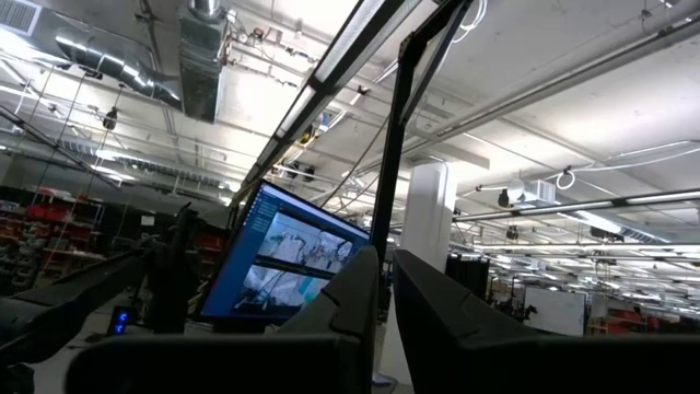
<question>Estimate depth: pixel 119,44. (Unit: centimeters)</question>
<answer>231.1 cm</answer>
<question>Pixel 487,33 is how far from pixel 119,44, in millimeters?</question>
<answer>2285 mm</answer>
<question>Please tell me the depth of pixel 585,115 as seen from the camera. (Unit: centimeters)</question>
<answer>194.6 cm</answer>
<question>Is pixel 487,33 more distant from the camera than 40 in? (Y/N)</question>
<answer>Y</answer>
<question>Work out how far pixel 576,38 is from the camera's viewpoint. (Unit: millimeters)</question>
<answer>1422 mm</answer>
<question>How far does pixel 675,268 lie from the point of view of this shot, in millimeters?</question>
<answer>3921 mm</answer>
